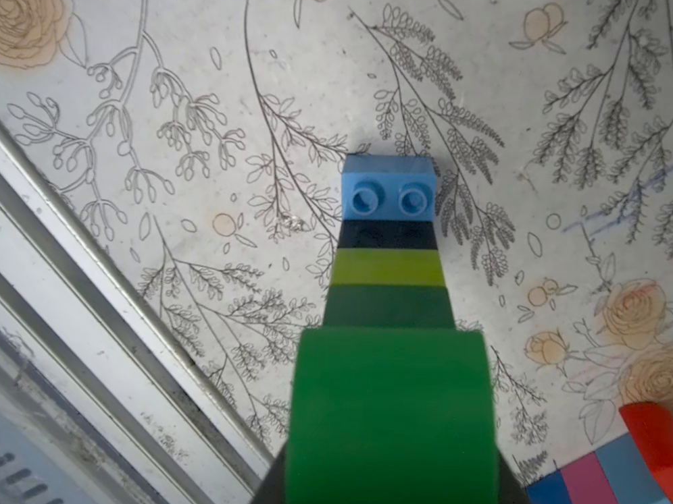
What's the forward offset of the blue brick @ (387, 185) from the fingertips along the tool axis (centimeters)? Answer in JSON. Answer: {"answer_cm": 7.5}
